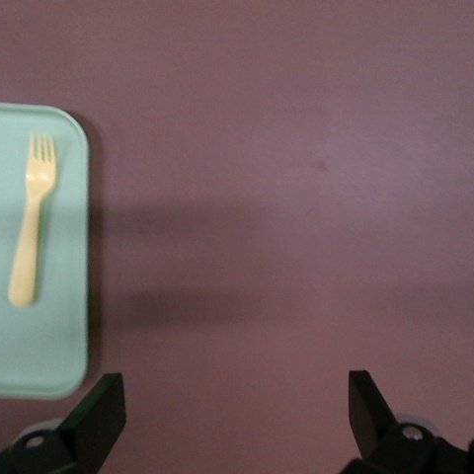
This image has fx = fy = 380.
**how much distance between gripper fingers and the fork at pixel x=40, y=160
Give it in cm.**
Around 29.1 cm

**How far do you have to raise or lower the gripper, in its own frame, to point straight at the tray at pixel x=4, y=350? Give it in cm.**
7.1 cm down

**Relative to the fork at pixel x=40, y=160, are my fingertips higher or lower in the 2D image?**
Lower

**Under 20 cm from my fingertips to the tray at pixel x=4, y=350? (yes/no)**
No

